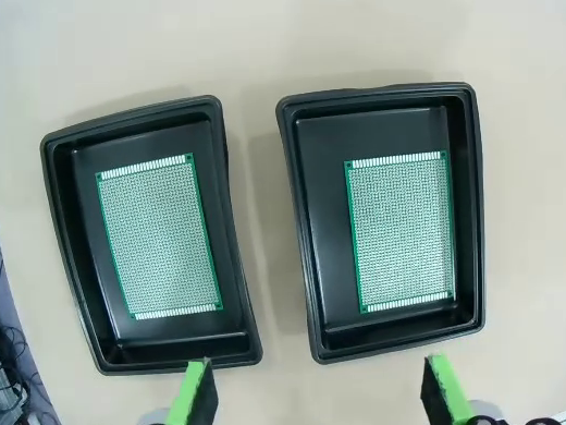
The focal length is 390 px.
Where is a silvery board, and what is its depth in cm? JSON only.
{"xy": [401, 232], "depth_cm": 29.5}
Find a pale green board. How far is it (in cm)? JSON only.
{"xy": [157, 237], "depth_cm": 27.2}
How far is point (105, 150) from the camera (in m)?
0.251
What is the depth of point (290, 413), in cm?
32.7
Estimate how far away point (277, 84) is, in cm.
25.9
